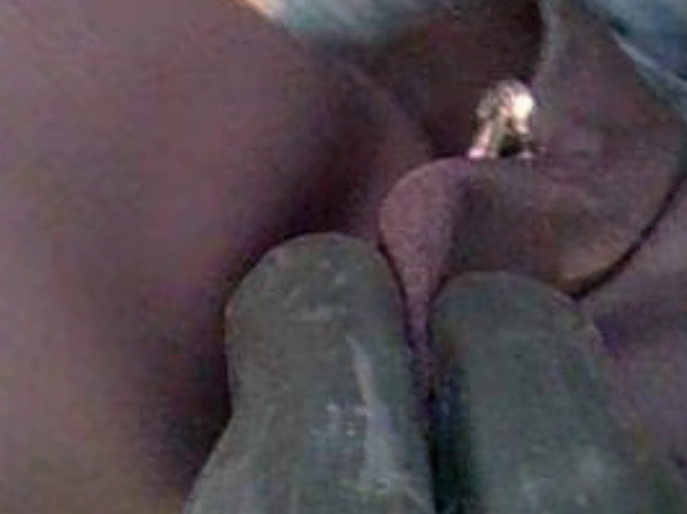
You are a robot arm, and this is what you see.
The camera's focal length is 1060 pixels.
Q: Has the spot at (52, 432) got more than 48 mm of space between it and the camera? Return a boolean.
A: True
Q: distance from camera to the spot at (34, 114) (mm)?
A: 88 mm
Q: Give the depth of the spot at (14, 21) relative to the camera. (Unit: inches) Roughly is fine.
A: 4 in
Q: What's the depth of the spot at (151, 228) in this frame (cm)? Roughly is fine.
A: 9 cm
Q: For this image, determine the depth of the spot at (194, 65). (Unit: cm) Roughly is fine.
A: 10 cm
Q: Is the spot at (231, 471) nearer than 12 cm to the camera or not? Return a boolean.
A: True
